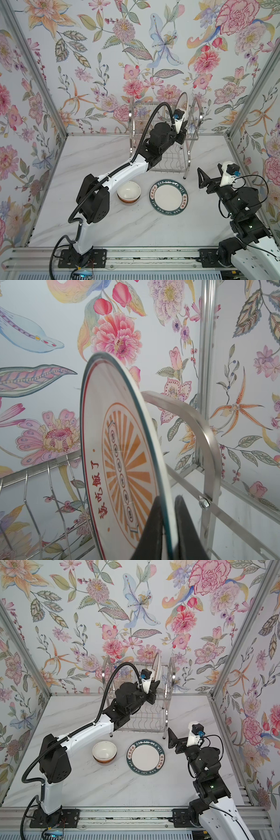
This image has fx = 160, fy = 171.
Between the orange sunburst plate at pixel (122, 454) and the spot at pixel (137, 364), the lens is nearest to the orange sunburst plate at pixel (122, 454).
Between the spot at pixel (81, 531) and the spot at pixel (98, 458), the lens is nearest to the spot at pixel (98, 458).
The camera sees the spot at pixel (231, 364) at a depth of 48.0cm.
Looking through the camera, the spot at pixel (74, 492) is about 46.5cm away.
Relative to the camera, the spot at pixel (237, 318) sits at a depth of 42.6cm.
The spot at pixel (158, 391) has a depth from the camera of 50.6cm.
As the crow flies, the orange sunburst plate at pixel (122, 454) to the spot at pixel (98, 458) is 5.8cm.
